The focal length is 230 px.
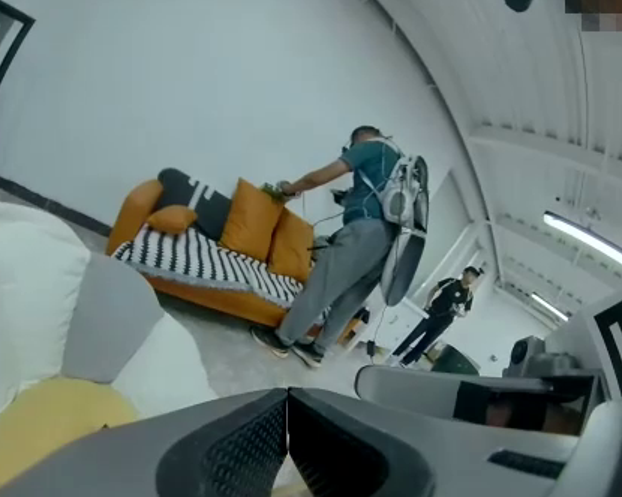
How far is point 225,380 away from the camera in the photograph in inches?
35.42

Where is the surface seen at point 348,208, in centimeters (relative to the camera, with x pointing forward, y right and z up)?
(132.0, 21.9, 23.3)

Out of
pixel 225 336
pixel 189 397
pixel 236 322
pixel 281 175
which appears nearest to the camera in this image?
pixel 189 397

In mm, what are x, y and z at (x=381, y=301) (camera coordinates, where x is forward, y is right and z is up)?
(2196, 714, -524)

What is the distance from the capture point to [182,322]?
1054mm

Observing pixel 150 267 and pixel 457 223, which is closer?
pixel 150 267

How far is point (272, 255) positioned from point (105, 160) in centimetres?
128.5

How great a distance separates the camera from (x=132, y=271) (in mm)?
511

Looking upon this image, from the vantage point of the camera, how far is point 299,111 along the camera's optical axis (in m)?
1.560

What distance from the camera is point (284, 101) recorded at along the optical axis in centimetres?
148.1

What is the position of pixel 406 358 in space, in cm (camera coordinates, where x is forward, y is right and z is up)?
(289.7, 140.1, -153.6)

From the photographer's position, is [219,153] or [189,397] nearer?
[189,397]

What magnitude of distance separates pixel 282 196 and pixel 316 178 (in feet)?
1.318

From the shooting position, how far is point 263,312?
1.234 metres

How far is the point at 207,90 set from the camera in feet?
4.018

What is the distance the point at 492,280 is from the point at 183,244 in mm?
6131

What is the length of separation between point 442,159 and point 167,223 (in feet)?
9.258

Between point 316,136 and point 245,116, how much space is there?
0.567 metres

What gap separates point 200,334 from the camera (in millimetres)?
1068

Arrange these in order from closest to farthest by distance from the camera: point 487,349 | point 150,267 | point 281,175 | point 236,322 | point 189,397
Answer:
point 189,397
point 150,267
point 236,322
point 281,175
point 487,349

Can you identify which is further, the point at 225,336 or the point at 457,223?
the point at 457,223

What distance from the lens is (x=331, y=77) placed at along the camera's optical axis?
1555 mm

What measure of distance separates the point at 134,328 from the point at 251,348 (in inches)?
35.02
